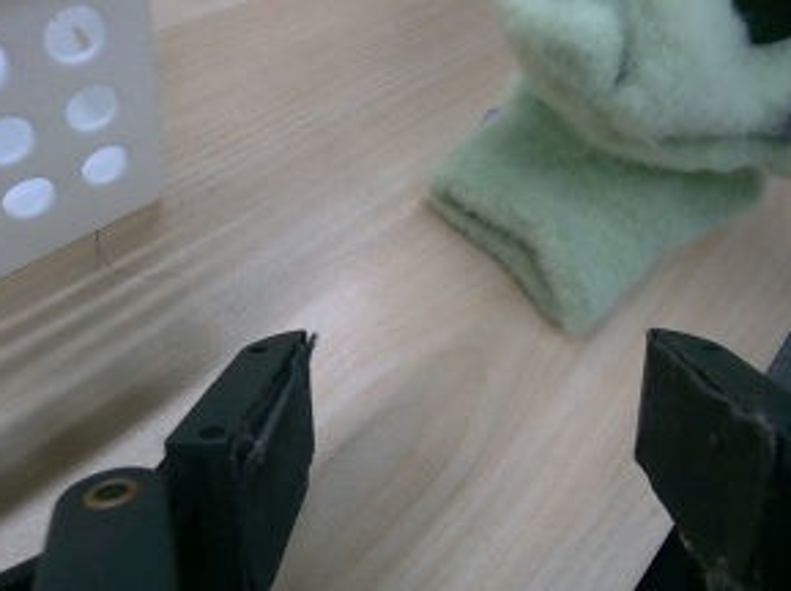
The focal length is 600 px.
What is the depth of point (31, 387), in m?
0.115
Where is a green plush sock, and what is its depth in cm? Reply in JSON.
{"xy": [576, 212], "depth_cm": 16.4}
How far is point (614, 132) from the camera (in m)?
0.131
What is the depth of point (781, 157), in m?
0.142
